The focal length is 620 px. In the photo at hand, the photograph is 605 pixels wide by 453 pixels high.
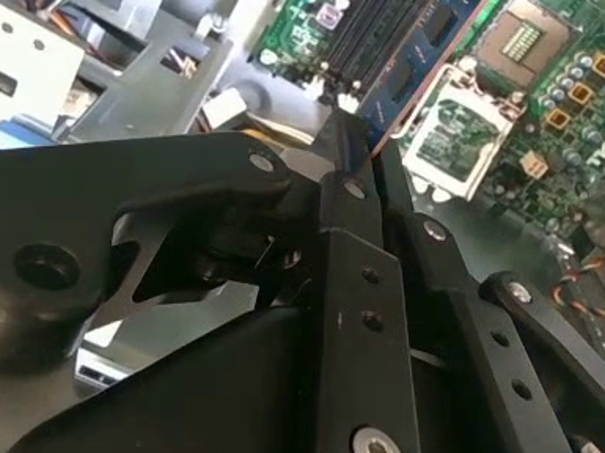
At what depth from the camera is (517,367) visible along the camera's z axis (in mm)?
86

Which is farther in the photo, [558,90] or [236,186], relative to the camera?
[558,90]

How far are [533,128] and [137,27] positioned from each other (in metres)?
0.22

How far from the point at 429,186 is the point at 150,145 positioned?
0.27m

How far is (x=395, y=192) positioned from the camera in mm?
132

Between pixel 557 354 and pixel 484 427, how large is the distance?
33 mm

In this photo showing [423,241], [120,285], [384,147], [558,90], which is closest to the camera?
[120,285]

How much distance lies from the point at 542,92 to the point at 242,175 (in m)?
0.28

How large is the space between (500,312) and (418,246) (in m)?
0.02

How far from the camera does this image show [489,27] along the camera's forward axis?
312 millimetres

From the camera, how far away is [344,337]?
0.255ft

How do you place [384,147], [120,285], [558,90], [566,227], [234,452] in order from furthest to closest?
[566,227]
[558,90]
[384,147]
[120,285]
[234,452]

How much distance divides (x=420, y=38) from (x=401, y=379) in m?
0.10

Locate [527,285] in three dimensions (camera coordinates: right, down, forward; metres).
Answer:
(0.043, 0.011, 0.117)

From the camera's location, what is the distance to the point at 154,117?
0.25 meters

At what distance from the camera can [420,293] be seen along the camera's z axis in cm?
10.4

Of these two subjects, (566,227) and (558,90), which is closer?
(558,90)

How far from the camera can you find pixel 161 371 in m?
0.07

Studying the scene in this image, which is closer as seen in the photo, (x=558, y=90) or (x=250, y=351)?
(x=250, y=351)

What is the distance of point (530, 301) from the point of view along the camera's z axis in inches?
4.47

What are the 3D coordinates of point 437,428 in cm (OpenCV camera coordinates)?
(1.7, 2.6, 8.0)

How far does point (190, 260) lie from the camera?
107mm

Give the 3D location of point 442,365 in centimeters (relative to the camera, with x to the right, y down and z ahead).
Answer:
(2.0, 2.0, 9.1)
